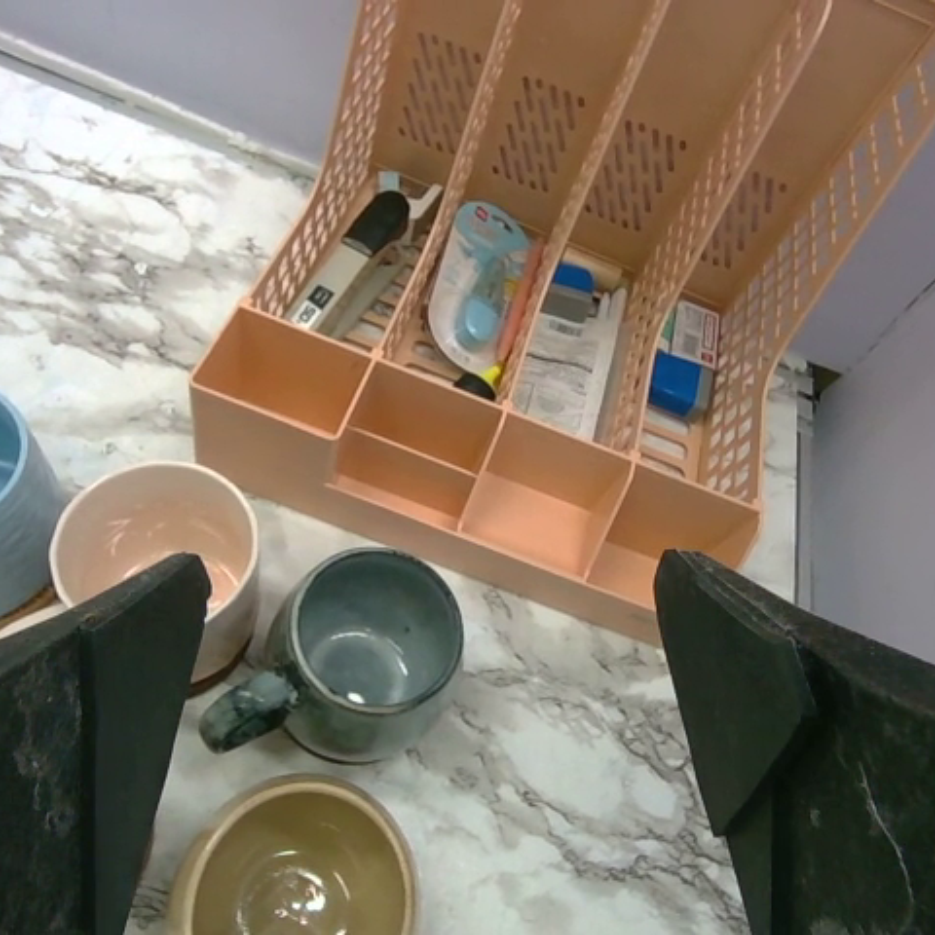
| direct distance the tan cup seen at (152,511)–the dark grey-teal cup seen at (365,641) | 5 inches |
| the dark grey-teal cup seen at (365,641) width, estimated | 3 inches |
